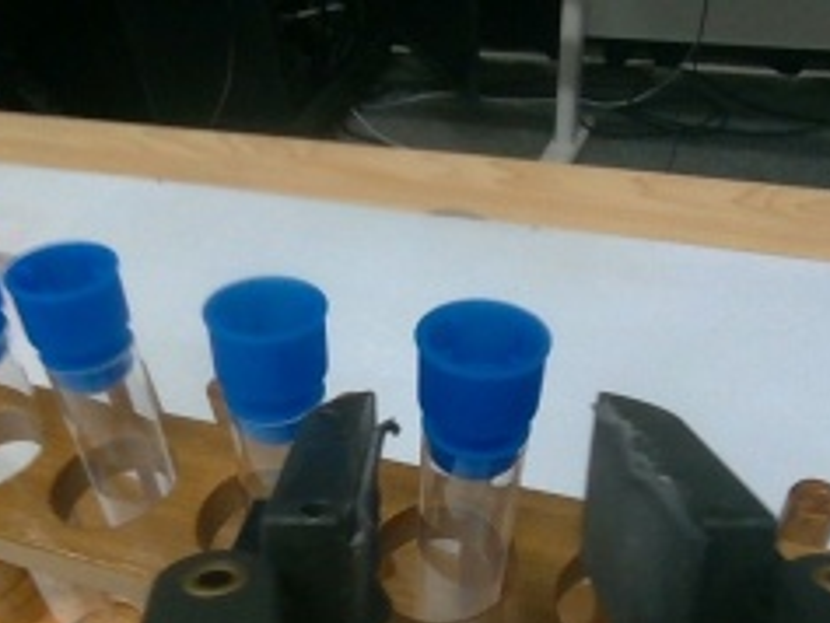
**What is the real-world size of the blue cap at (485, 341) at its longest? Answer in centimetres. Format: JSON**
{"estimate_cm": 2.2}

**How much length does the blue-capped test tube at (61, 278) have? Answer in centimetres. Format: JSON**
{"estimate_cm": 4.4}

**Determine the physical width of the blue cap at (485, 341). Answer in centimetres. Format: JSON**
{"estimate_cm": 1.5}

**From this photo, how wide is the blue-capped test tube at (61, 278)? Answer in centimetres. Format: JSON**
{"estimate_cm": 1.3}

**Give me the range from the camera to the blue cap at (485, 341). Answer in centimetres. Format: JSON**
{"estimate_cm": 9.3}

